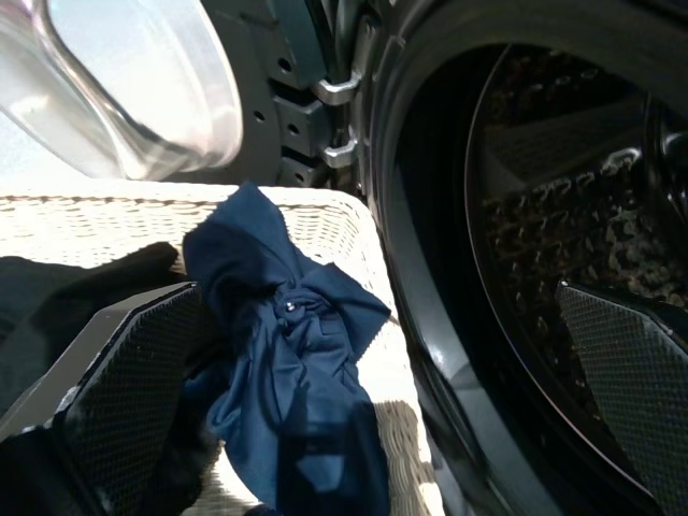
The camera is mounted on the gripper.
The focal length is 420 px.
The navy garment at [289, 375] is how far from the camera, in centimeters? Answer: 28.7 cm, roughly.
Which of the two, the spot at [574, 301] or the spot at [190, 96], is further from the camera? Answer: The spot at [190, 96] lies farther out.
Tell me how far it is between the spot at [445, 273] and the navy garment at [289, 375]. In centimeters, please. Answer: Estimated: 16.5 cm.
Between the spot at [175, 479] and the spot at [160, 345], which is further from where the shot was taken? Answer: The spot at [175, 479] lies farther out.
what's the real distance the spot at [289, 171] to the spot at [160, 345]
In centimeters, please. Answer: Somewhere around 29.8 cm.
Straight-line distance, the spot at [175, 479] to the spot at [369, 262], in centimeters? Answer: That's roughly 21.3 cm.
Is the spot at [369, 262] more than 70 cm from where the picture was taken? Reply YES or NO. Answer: NO.
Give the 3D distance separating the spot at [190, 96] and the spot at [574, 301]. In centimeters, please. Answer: Straight line: 31.1 cm.
